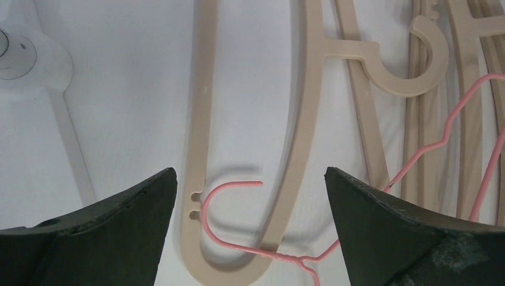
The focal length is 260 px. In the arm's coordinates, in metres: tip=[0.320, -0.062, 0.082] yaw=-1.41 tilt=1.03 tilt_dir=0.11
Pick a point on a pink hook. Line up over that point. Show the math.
Pink hook: pixel (233, 183)
Where the gripper would land: (243, 177)
Gap right in the picture ≈ -0.008 m
Gap up in the picture ≈ -0.006 m
Picture right, in the arm's axes = (cos(yaw), sin(yaw)) = (cos(-1.41), sin(-1.41)) = (0.160, -0.987)
Picture up, in the arm's axes = (-sin(yaw), cos(yaw)) = (0.987, 0.160)
Move = gap right × picture right + gap up × picture up = -0.008 × (0.160, -0.987) + (-0.006) × (0.987, 0.160) = (-0.007, 0.007) m
Goal = tip + move = (0.320, -0.062) + (-0.007, 0.007) = (0.313, -0.055) m
Length of the move = √((-0.007)² + 0.007²) = 0.010 m
Lined up to begin with (within 0.02 m)? 0.010 < 0.02, so yes
